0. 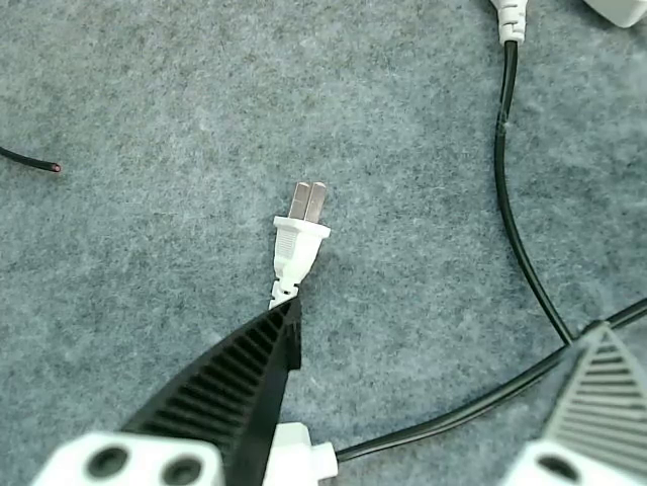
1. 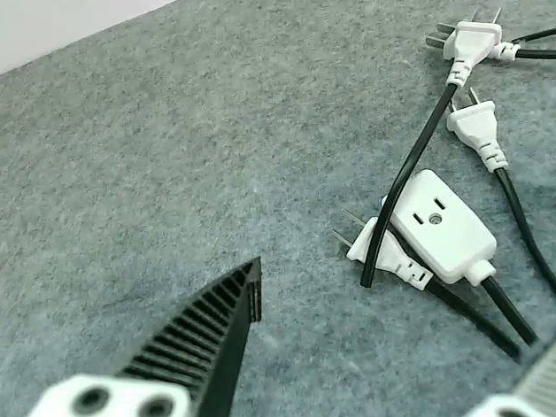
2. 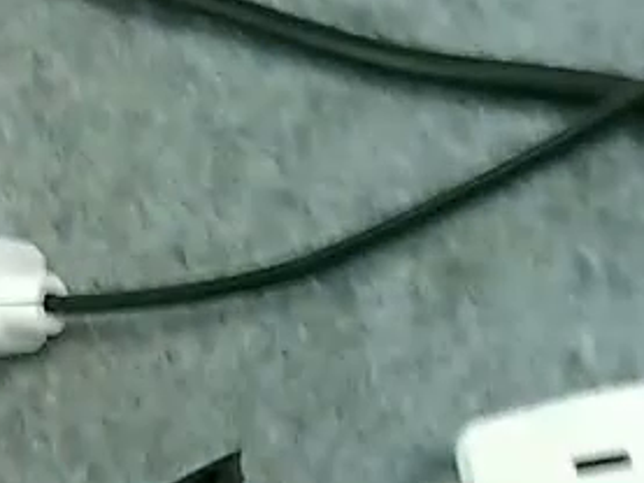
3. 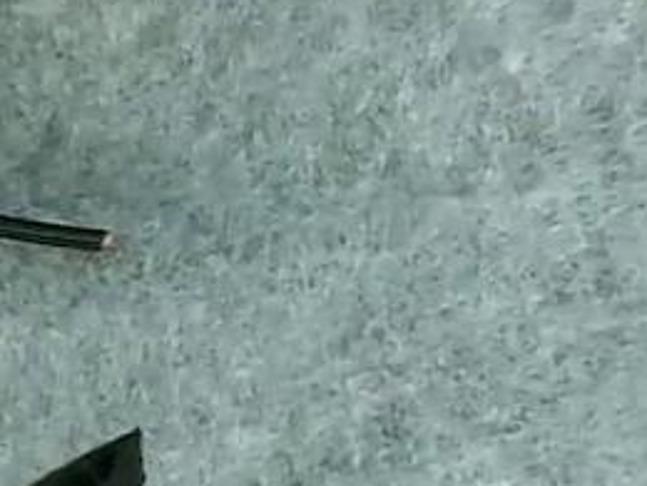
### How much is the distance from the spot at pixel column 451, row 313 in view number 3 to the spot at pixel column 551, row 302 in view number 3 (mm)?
15

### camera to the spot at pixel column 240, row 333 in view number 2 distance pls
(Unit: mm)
167

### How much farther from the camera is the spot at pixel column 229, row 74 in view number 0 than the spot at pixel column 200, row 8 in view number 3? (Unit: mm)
31

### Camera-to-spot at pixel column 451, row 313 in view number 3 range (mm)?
181

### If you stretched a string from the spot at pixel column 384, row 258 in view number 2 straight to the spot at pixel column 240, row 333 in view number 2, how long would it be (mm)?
26

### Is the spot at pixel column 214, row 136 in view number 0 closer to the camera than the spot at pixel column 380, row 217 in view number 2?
Nope.

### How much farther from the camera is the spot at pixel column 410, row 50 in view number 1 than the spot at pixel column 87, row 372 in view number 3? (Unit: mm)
77

